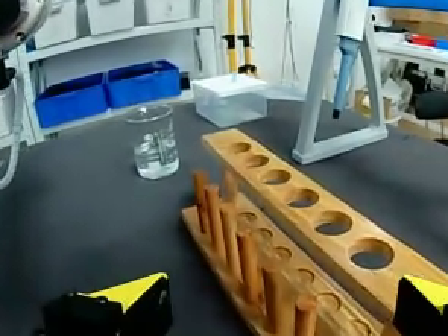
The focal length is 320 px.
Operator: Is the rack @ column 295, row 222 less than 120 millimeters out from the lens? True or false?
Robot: False.
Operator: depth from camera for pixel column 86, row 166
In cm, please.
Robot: 48.5 centimeters.
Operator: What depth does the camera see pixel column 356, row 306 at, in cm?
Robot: 18.5 centimeters.
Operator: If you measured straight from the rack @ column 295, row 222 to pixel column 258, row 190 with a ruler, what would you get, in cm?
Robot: 4.1 centimeters.
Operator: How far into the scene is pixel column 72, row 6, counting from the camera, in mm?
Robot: 1392 millimeters.
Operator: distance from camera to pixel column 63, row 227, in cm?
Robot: 33.8 centimeters.
